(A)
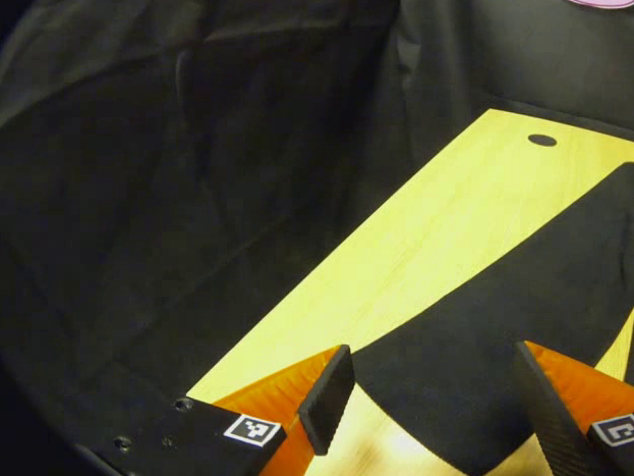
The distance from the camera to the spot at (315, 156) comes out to 0.63 m.
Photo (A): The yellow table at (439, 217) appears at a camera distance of 0.29 m.
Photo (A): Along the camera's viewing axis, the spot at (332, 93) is 0.60 m out.
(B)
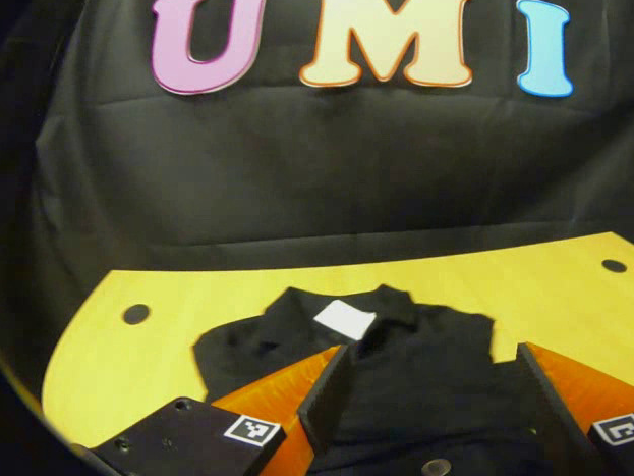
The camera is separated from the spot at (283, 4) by 0.47 m.
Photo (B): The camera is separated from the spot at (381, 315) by 0.39 m.
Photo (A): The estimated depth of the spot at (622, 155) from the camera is 0.32 m.
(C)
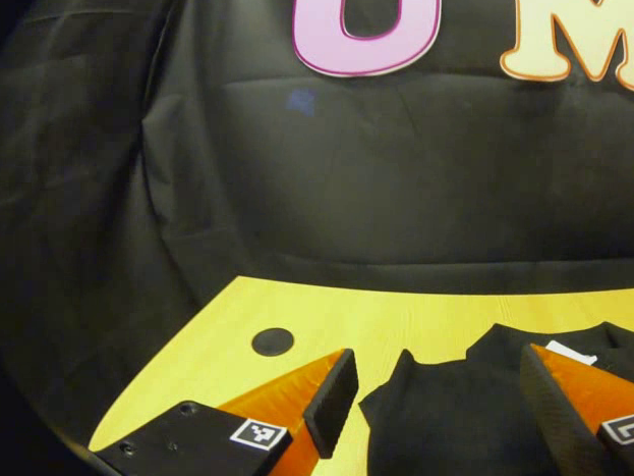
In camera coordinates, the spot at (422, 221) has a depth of 0.50 m.
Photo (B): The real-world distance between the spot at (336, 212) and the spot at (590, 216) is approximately 0.61 m.
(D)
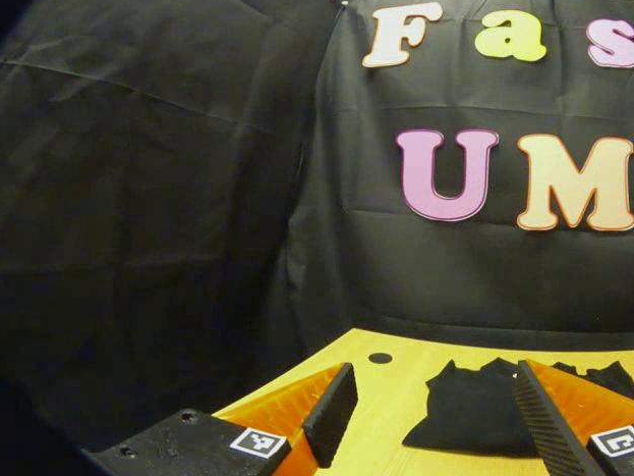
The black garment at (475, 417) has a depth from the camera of 0.37 m.
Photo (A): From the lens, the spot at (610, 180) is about 0.27 m away.
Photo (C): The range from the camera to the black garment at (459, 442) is 0.17 m.
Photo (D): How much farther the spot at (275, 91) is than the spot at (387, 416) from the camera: 0.50 m.
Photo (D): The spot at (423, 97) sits 0.86 m from the camera.
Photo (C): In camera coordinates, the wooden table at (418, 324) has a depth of 0.33 m.
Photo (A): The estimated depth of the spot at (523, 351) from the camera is 0.11 m.
